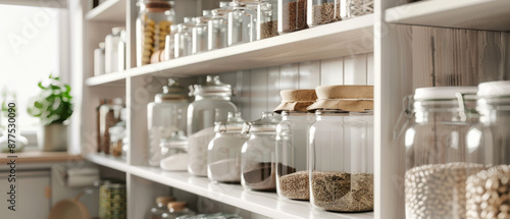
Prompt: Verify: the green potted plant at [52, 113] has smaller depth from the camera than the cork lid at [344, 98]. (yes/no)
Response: No.

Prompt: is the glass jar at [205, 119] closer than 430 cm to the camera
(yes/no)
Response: Yes.

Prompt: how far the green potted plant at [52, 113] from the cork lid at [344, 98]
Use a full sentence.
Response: The distance from the green potted plant at [52, 113] to the cork lid at [344, 98] is 164.8 cm.

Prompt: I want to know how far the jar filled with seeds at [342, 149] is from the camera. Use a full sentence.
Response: The jar filled with seeds at [342, 149] lies at roughly 157.7 cm from the camera.

